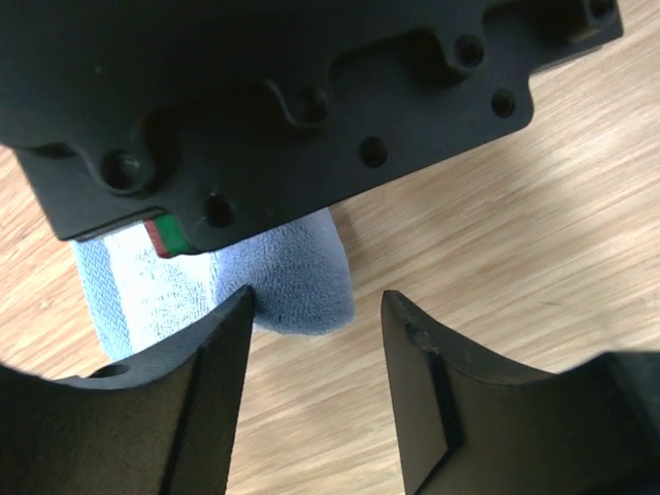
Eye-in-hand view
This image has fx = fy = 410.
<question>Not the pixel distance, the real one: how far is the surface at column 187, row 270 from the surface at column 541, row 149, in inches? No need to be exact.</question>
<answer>About 6 in apart.</answer>
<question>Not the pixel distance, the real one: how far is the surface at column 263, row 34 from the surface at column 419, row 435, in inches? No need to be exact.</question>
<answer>About 4 in apart.</answer>
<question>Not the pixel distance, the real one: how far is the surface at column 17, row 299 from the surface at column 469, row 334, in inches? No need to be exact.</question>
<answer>About 10 in apart.</answer>
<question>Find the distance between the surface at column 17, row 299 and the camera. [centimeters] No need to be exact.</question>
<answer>Roughly 23 cm from the viewpoint.</answer>
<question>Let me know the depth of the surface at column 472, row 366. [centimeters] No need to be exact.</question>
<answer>The surface at column 472, row 366 sits about 8 cm away.</answer>
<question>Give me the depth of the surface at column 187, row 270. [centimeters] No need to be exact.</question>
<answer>Roughly 18 cm.</answer>
